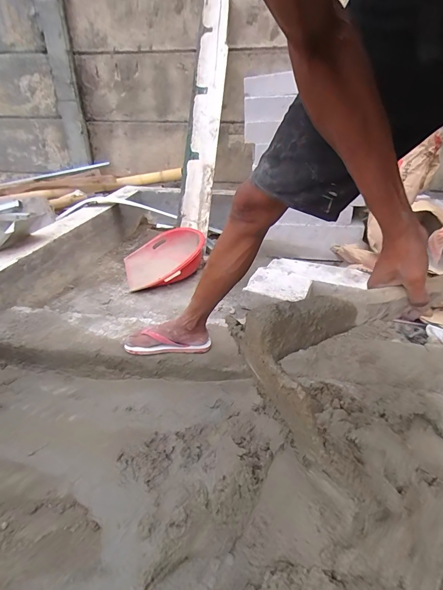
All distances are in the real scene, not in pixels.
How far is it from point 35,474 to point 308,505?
0.583 metres

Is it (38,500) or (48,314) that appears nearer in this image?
(38,500)

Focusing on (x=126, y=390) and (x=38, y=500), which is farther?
(x=126, y=390)

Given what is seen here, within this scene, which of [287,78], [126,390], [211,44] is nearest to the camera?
[126,390]

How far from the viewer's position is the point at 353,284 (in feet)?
4.348

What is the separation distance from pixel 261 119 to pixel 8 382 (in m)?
1.425

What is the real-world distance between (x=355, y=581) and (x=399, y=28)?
29.78 inches

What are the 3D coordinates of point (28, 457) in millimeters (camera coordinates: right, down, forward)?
(-447, 378, 744)

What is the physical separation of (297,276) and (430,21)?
3.238 ft

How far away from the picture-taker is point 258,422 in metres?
0.718

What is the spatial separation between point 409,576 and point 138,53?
2.687 metres

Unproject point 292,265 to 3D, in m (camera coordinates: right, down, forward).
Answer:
(0.317, -0.133, 1.446)

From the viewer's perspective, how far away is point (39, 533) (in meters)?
0.608

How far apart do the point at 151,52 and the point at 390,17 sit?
2.195 m

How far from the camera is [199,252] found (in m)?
1.453

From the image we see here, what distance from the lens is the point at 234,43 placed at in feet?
6.267

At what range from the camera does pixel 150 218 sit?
85.54 inches

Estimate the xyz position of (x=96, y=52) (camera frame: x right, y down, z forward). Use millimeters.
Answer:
(-805, -1565, 2120)

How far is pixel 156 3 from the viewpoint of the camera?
196.0 cm

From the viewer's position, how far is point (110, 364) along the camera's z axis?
0.913 meters

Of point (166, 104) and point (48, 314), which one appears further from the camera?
point (166, 104)

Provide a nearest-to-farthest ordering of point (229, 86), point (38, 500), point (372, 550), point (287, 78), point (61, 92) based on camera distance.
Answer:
point (372, 550)
point (38, 500)
point (287, 78)
point (229, 86)
point (61, 92)

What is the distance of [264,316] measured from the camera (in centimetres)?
36.2
